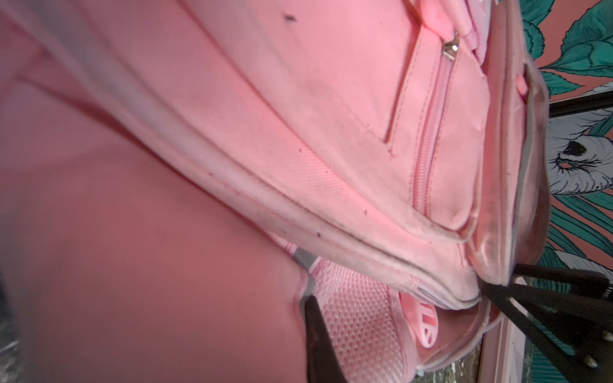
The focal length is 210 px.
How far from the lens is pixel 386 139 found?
97 mm

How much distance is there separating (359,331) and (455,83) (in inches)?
5.69

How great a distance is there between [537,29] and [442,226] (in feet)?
2.082

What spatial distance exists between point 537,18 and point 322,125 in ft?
2.178

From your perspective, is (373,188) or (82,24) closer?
(82,24)

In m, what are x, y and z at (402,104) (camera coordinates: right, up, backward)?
(0.050, 0.036, -0.104)

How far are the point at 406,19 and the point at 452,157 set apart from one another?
0.075 meters

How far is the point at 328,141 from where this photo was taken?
74 millimetres

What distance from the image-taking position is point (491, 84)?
159 mm

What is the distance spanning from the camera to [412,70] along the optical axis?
11.0cm

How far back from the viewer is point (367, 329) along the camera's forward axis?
0.103m

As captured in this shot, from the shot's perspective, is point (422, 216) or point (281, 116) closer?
point (281, 116)

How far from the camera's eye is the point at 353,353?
9.5 cm

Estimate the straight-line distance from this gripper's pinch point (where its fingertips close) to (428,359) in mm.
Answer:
101

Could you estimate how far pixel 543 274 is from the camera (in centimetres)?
18.4

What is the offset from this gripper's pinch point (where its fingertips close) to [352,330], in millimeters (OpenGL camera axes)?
(25, -12, -5)

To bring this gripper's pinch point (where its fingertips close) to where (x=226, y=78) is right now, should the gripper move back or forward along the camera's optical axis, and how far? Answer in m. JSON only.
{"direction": "back", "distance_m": 0.037}

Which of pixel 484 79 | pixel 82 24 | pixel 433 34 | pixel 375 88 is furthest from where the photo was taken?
pixel 484 79

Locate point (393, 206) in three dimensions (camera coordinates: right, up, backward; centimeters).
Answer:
(4.1, -0.9, -9.3)

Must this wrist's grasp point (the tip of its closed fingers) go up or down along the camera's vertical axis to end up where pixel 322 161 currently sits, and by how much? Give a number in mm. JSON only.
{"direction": "up", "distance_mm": 58}

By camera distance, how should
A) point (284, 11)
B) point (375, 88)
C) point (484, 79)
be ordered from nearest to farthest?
1. point (284, 11)
2. point (375, 88)
3. point (484, 79)

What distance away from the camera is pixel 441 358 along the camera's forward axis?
0.136 meters

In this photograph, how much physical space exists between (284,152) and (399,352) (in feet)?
0.359

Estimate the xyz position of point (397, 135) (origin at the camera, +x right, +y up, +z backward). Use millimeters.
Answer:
(45, 22, -101)

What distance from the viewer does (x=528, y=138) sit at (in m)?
0.167
